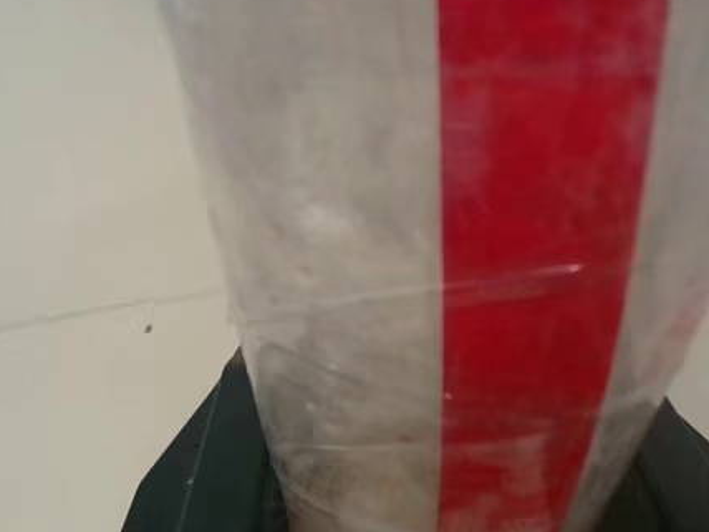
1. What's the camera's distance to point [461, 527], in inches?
2.4
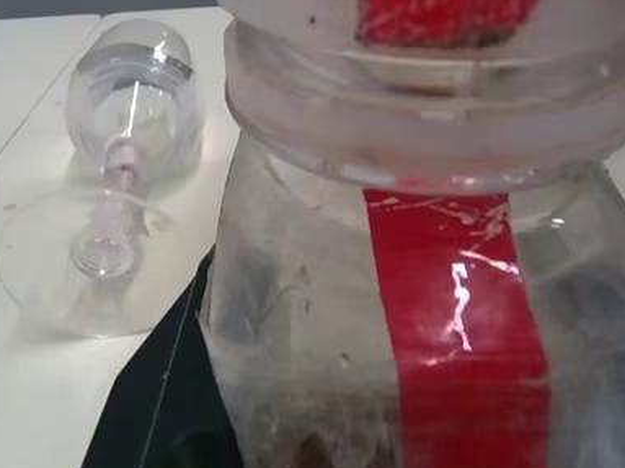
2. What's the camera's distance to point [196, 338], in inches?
2.8
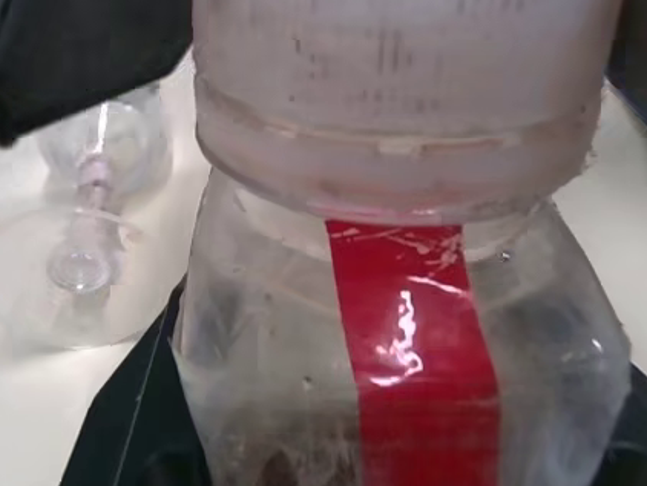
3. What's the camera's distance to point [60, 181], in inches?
13.5
